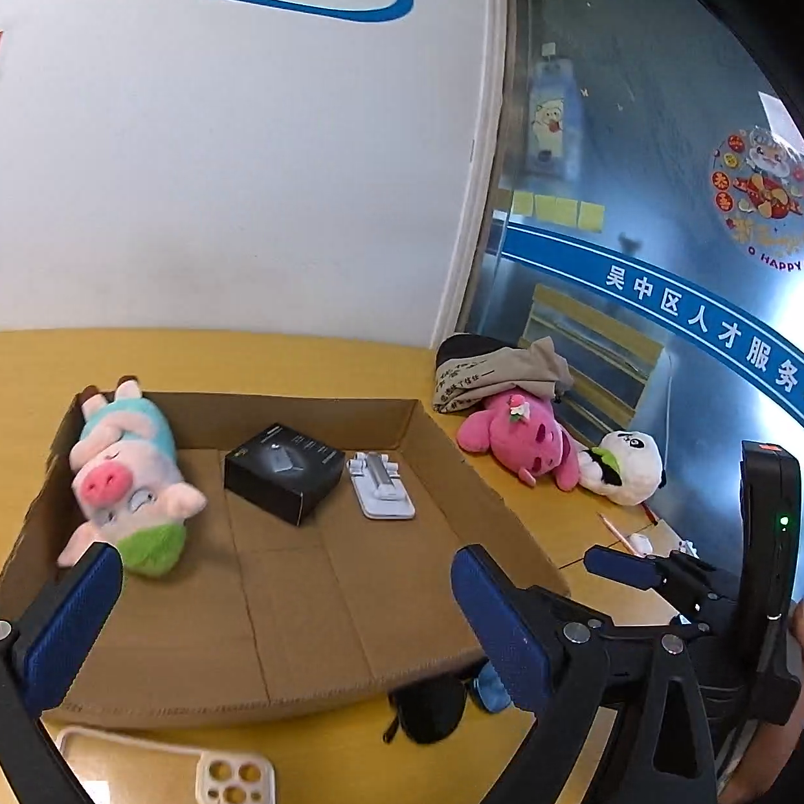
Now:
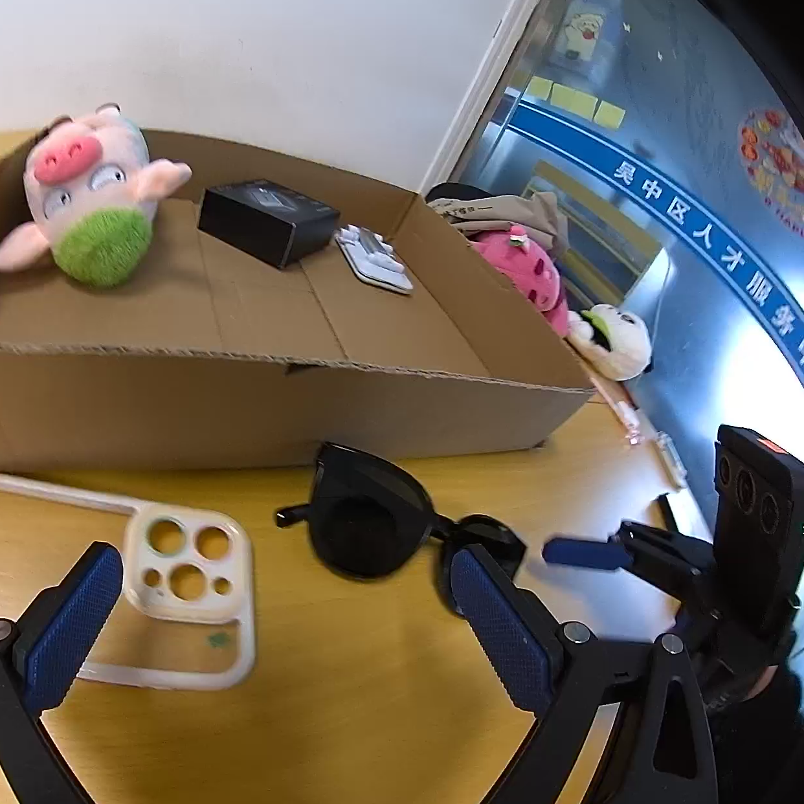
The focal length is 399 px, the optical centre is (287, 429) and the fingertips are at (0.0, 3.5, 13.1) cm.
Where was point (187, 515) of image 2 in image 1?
[234, 757]
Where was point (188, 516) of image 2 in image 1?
[235, 758]
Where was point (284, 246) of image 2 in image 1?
[297, 512]
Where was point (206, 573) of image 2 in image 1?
[246, 790]
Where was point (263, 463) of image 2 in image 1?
[290, 716]
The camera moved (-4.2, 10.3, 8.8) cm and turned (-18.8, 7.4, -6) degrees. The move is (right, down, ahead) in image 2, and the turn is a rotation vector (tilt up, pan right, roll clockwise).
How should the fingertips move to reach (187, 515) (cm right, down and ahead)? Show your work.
Match in image 1: (234, 757)
Lens distortion: too large to triangulate
Depth ~ 15.7 cm
Right of the camera ~ -4.1 cm
Down from the camera ~ 3.5 cm
Offset = (right, down, depth) - fingertips = (-4.1, 3.5, 15.7) - (0.0, 3.5, 13.1) = (-4.1, 0.0, 2.6) cm
Would closing now pinch that exact spot? no
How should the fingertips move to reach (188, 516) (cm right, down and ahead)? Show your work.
Match in image 1: (235, 758)
Lens distortion: too large to triangulate
Depth ~ 15.7 cm
Right of the camera ~ -4.0 cm
Down from the camera ~ 3.6 cm
Offset = (right, down, depth) - fingertips = (-4.0, 3.6, 15.7) - (0.0, 3.5, 13.1) = (-4.0, 0.1, 2.6) cm
Would closing now pinch that exact spot? no
